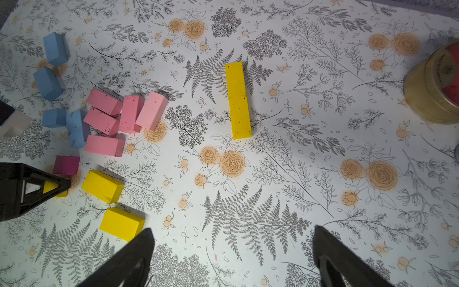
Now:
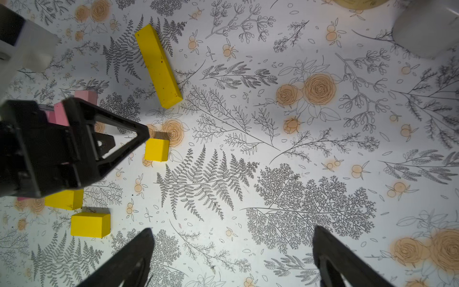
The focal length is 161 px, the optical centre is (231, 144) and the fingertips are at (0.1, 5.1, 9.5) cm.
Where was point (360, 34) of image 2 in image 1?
[427, 141]
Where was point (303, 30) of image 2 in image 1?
[377, 119]
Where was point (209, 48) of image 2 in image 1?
[288, 102]
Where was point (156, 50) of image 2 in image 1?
[241, 86]
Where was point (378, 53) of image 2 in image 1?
[440, 164]
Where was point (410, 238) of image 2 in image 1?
out of view
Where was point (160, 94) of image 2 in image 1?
[234, 126]
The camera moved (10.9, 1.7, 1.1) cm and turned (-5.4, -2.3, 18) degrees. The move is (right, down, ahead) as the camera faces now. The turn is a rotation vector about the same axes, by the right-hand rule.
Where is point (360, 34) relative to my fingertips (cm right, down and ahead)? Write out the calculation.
In image 1: (427, 141)
Lens distortion: small
Corrected for the turn = (427, 141) rotated by (5.4, 2.3, -18) degrees = (435, 59)
Parallax in x = 435 − 360 = 75 px
Pixels from centre = 435 − 231 = 204 px
Depth = (focal length × move right − pixels from centre × move ahead) ÷ parallax = (161 × 10.9 − 204 × 1.1) ÷ 75 = (1754.9 − 224.4) ÷ 75 = 1530.5 ÷ 75 = 20.4 cm
Right of the camera ≈ 16.4 cm
Down from the camera ≈ -13.1 cm
From the fingertips = (right, down, depth) − fingertips = (16.4, -13.1, 20.4) − (0.1, 5.1, 9.5) = (16.3, -18.2, 10.9) cm
If I closed now, would that point be between the fingertips? no
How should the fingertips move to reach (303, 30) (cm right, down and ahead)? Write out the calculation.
In image 1: (377, 119)
Lens distortion: small
Corrected for the turn = (377, 119) rotated by (5.4, 2.3, -18) degrees = (376, 54)
Parallax in x = 376 − 303 = 73 px
Pixels from centre = 376 − 231 = 145 px
Depth = (focal length × move right − pixels from centre × move ahead) ÷ parallax = (161 × 10.9 − 145 × 1.1) ÷ 73 = (1754.9 − 159.5) ÷ 73 = 1595.4 ÷ 73 = 21.9 cm
Right of the camera ≈ 9.7 cm
Down from the camera ≈ -14.5 cm
From the fingertips = (right, down, depth) − fingertips = (9.7, -14.5, 21.9) − (0.1, 5.1, 9.5) = (9.6, -19.6, 12.4) cm
If I closed now, would that point be between the fingertips? no
